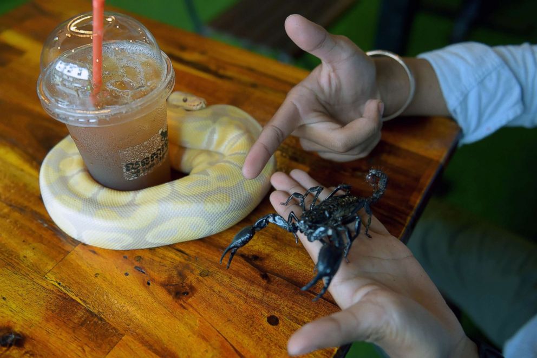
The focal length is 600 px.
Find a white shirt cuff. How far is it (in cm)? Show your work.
Pixel: (476, 88)
Edges: (448, 46), (502, 125)
Apparent span = √((502 − 448)² + (125 − 46)²) = 96 px
Actual span ≈ 9.2 cm
Depth = focal length × actual span ÷ apparent span = 600 × 9.2 ÷ 96 = 57.5 cm
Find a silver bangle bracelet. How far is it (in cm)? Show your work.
Pixel: (408, 73)
Edges: (388, 51), (406, 108)
Apparent span = √((406 − 388)² + (108 − 51)²) = 60 px
Actual span ≈ 5.8 cm
Depth = focal length × actual span ÷ apparent span = 600 × 5.8 ÷ 60 = 58.0 cm
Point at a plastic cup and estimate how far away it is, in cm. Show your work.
Pixel: (118, 101)
Edges: (79, 15), (144, 187)
Apparent span = √((144 − 79)² + (187 − 15)²) = 184 px
Actual span ≈ 14.2 cm
Depth = focal length × actual span ÷ apparent span = 600 × 14.2 ÷ 184 = 46.3 cm
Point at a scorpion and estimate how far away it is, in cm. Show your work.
Pixel: (322, 225)
Edges: (220, 262), (385, 189)
Apparent span = √((385 − 220)² + (262 − 189)²) = 180 px
Actual span ≈ 13.5 cm
Depth = focal length × actual span ÷ apparent span = 600 × 13.5 ÷ 180 = 45.0 cm
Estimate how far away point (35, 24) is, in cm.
70.3
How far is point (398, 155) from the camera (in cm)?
55.8
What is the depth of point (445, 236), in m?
0.592
